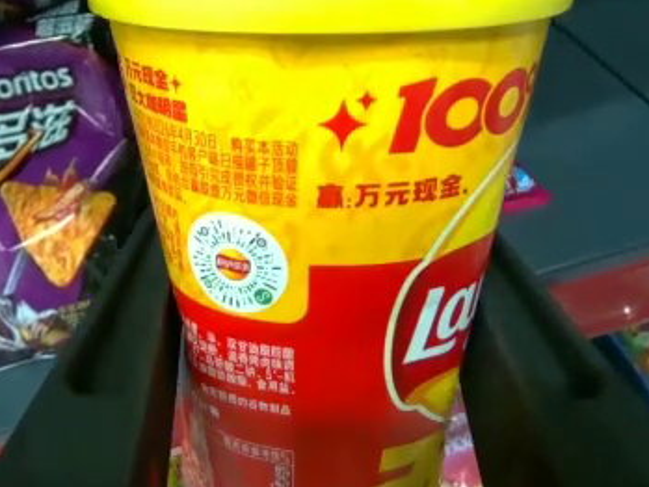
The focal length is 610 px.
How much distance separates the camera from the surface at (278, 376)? approximately 3.3 inches
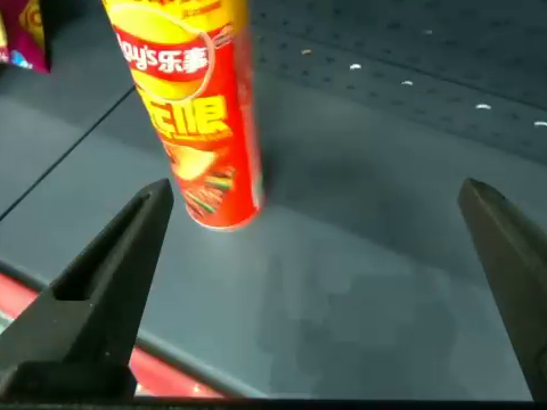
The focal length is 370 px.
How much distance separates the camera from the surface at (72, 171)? approximately 13.1 inches
